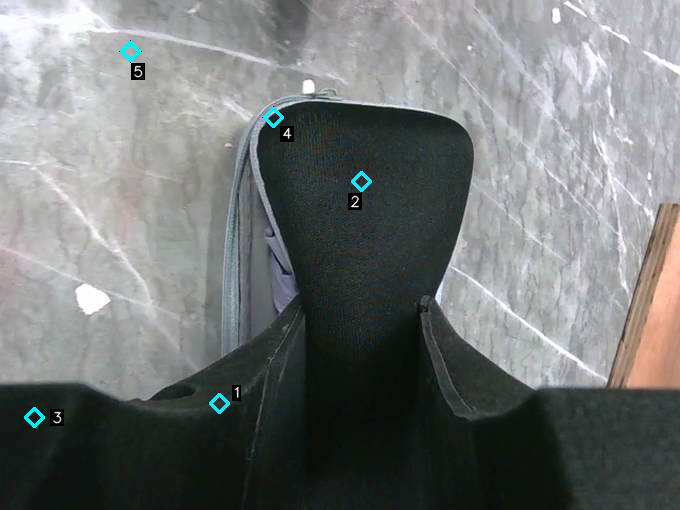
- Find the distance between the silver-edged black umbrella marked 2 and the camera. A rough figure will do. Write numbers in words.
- Thirteen centimetres
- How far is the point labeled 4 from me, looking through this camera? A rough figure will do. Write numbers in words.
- Thirteen centimetres
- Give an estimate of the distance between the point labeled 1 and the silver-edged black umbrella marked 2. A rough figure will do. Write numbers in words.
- Eight centimetres
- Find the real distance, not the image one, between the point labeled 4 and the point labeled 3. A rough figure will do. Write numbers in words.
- Eleven centimetres
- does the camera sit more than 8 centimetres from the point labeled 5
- Yes
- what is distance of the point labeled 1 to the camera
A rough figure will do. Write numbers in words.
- Seven centimetres
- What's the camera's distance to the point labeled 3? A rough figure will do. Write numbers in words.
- Four centimetres
